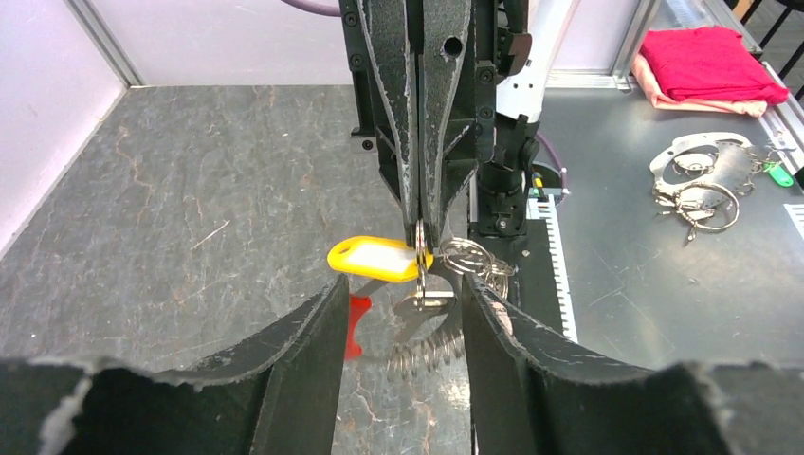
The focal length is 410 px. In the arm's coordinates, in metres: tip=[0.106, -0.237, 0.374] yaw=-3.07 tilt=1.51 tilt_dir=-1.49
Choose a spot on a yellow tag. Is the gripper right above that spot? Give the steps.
Yellow tag: pixel (375, 258)
Going straight down, the gripper lands at: (404, 284)
Gap right in the image ≈ -0.011 m
Gap up in the image ≈ 0.013 m
Image right, in the arm's axes = (cos(yaw), sin(yaw)) = (cos(-3.07), sin(-3.07)) = (-0.997, -0.072)
Image up, in the arm's axes = (-sin(yaw), cos(yaw)) = (0.072, -0.997)
Move = gap right × image right + gap up × image up = -0.011 × (-0.997, -0.072) + 0.013 × (0.072, -0.997) = (0.012, -0.012) m
Goal = tip + move = (0.106, -0.237) + (0.012, -0.012) = (0.118, -0.249) m
Length of the move = √(0.012² + (-0.012)²) = 0.017 m
Lined up (within 0.02 m)? 0.017 < 0.02, so yes
